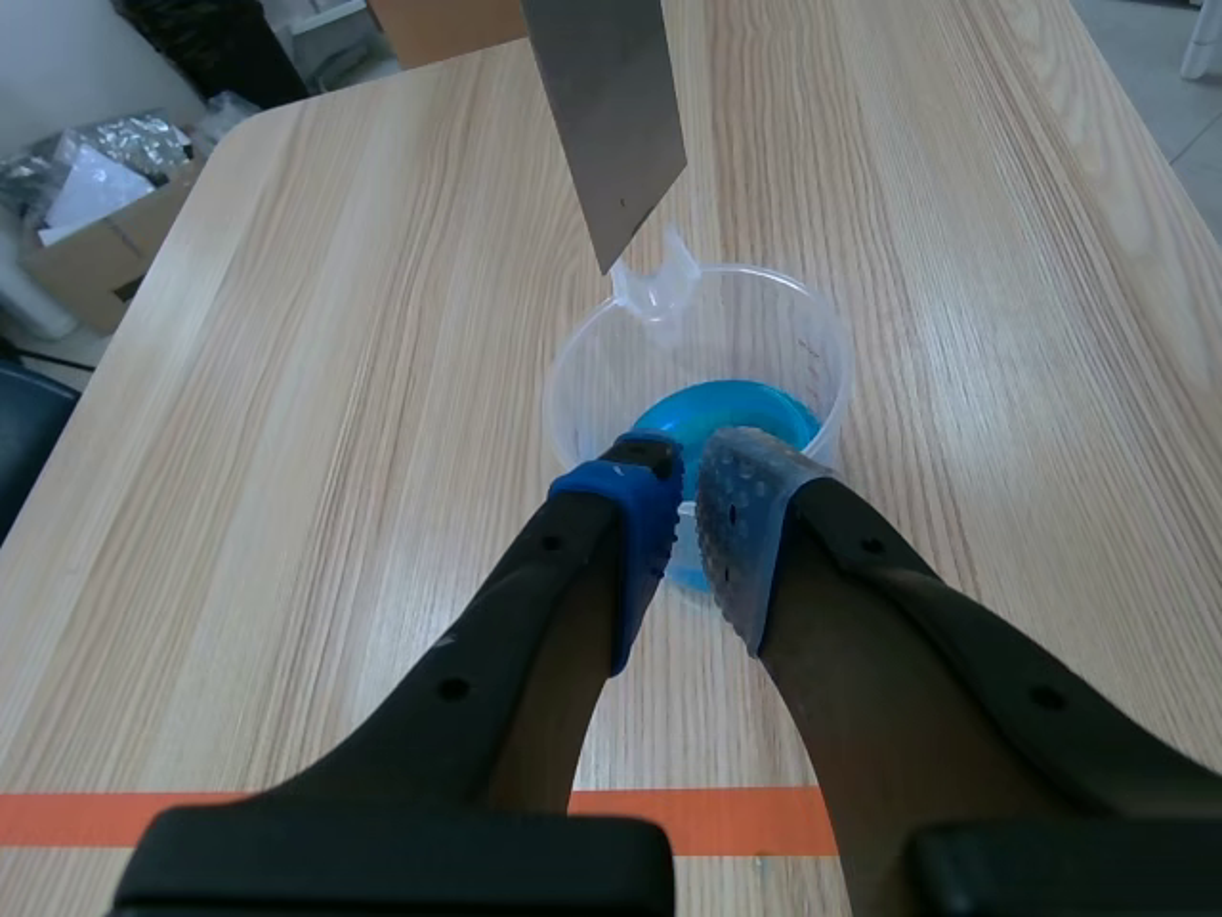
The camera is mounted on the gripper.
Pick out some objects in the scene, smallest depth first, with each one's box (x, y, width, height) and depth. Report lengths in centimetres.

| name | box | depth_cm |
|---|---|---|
| clear plastic cup | [544, 229, 308, 359] | 26.4 |
| blue liquid | [634, 380, 187, 121] | 27.2 |
| black chair | [0, 359, 78, 184] | 44.2 |
| cardboard box | [19, 162, 181, 170] | 179.6 |
| clear plastic bag | [0, 136, 69, 84] | 183.6 |
| clear plastic bag | [55, 111, 136, 74] | 189.5 |
| clear plastic bag | [191, 92, 69, 65] | 201.2 |

